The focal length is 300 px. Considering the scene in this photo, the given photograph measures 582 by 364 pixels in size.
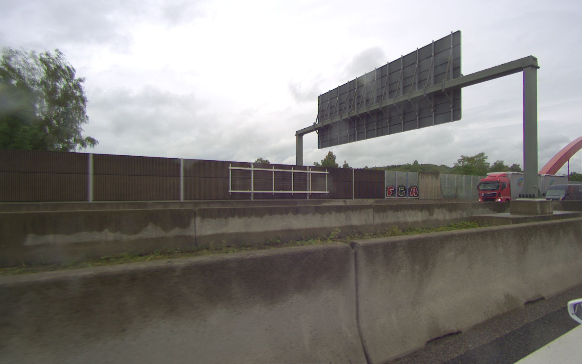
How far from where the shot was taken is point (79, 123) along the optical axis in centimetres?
3472

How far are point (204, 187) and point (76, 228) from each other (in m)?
18.8

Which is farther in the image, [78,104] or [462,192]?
[462,192]

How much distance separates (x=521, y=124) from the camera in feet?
44.5

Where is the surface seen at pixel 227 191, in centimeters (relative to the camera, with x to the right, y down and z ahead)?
(-565, 62, 2562)

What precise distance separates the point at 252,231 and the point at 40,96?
3571cm

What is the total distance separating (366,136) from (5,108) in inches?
1200

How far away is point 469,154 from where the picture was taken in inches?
2289

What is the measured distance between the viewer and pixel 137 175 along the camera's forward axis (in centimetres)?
2211

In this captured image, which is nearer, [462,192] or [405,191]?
[405,191]

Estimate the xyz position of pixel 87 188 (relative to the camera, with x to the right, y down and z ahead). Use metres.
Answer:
(-14.15, 0.28, 20.55)

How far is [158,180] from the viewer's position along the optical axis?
22.8 metres

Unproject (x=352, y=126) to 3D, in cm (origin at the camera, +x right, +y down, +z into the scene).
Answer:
(490, -457, 2458)

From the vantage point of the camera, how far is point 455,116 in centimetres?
1715

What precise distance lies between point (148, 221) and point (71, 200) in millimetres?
15915

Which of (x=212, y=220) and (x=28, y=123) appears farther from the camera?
(x=28, y=123)

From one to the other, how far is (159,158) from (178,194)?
9.92 ft

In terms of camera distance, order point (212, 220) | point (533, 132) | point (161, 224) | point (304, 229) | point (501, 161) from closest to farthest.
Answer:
1. point (161, 224)
2. point (212, 220)
3. point (304, 229)
4. point (533, 132)
5. point (501, 161)

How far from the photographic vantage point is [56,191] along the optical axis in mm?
19608

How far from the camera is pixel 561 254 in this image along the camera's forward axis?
492cm

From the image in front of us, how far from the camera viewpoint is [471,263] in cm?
354

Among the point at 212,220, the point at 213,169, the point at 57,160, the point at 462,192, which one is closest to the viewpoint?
the point at 212,220

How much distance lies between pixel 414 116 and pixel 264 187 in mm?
13930
